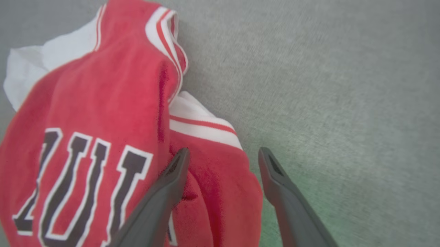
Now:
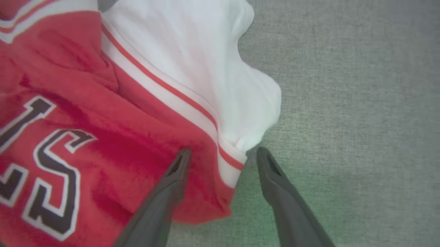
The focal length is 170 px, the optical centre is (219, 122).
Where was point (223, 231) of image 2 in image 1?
out of view
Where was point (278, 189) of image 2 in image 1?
on the gripper
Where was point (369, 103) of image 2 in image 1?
out of view
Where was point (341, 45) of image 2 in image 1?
out of view
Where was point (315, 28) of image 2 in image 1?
out of view
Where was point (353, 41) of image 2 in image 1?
out of view
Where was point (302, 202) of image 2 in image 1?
on the gripper
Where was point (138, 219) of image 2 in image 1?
on the gripper
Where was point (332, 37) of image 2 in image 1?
out of view
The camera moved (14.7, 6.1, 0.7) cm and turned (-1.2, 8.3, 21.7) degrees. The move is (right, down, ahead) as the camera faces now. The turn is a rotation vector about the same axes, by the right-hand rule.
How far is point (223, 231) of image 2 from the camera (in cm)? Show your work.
Match in image 1: out of view, so can't triangulate
Estimated depth ≈ 10.5 cm
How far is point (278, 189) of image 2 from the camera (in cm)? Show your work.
Match in image 1: it moves with the camera, so can't triangulate
Estimated depth ≈ 7.5 cm
